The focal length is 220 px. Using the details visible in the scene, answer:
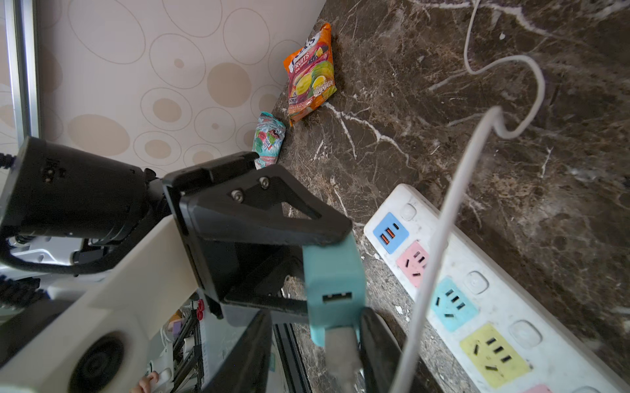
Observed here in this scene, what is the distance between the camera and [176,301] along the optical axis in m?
0.133

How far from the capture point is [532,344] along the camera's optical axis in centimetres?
16.2

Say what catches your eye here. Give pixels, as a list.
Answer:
- white cable connector [340, 349]

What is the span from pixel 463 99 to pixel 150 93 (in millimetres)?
603

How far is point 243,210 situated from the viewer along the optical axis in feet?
0.364

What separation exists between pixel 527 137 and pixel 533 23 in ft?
0.342

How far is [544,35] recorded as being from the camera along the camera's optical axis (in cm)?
20.1

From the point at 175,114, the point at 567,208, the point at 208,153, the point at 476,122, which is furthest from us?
the point at 208,153

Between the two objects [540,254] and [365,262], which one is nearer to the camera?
[540,254]

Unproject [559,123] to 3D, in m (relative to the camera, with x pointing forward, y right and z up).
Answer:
(0.187, 0.208, 0.056)

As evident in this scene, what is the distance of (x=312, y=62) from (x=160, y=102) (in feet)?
1.220

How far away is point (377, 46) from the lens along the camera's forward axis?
342mm

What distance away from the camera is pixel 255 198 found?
0.133 meters

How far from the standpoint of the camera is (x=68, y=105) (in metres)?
0.454

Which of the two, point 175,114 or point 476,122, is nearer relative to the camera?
point 476,122

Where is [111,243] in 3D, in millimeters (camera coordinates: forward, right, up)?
(164, -152, -35)

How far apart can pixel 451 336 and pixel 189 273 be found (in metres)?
0.226

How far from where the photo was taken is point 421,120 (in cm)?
27.6
